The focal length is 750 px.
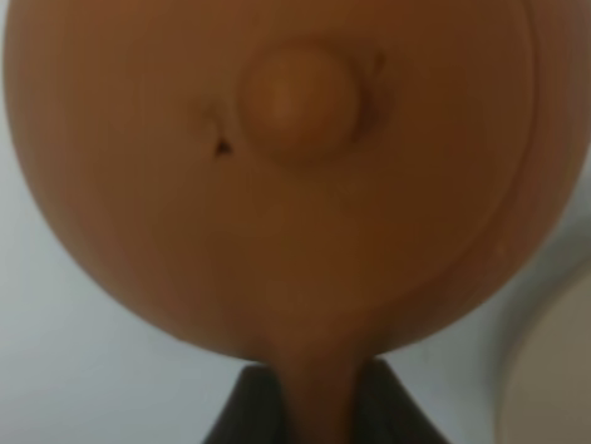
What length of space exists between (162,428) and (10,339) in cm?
5.0

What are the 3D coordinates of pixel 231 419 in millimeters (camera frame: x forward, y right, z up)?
(98, -8, -25)

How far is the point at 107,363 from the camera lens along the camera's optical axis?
0.21 m

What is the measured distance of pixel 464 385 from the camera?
0.22 metres

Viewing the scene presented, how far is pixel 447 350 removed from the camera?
0.724ft

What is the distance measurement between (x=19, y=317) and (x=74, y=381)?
0.94 inches

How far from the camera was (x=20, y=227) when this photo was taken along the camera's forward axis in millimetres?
208

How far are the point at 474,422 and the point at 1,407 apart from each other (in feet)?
0.45

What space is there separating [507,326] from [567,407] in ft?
0.10

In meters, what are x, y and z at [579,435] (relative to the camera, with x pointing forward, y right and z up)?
(0.229, 0.084, -0.063)

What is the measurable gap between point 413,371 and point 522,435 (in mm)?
38

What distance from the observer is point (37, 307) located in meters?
0.21

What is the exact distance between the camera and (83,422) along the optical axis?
0.22 m

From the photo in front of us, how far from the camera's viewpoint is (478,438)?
22.7cm

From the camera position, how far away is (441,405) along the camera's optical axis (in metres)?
0.22

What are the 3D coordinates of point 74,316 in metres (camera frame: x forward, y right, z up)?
(0.213, -0.062, -0.027)

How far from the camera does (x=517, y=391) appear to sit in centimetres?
22.4

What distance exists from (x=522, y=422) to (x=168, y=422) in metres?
0.10
